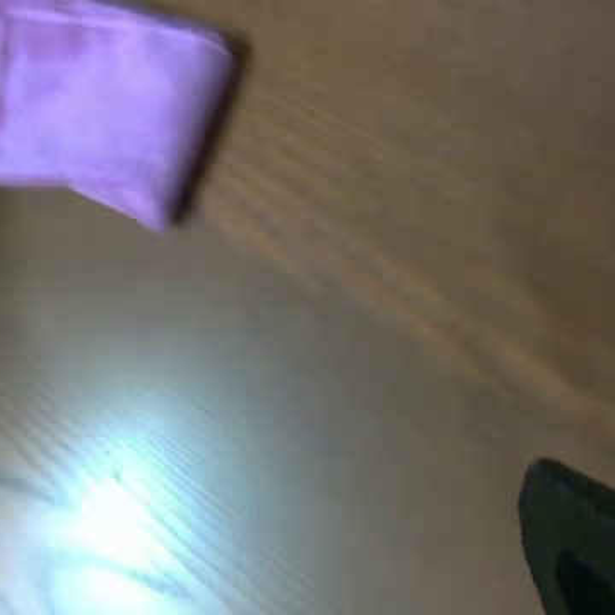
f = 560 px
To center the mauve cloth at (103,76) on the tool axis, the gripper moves 7.9cm left and 6.0cm up.
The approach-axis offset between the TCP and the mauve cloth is 26.4cm.
